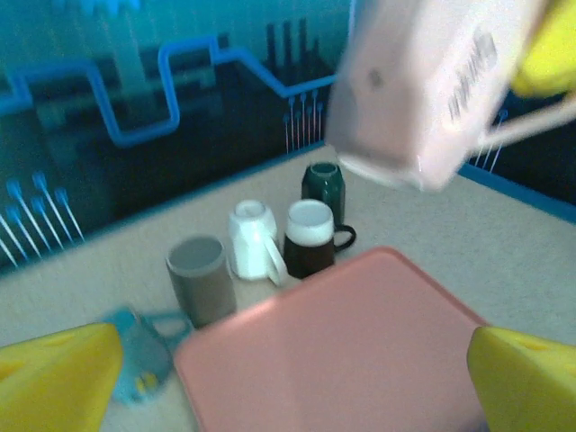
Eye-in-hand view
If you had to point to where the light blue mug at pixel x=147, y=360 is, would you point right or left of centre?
left
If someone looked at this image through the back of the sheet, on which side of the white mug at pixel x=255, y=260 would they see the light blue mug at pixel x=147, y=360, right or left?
right
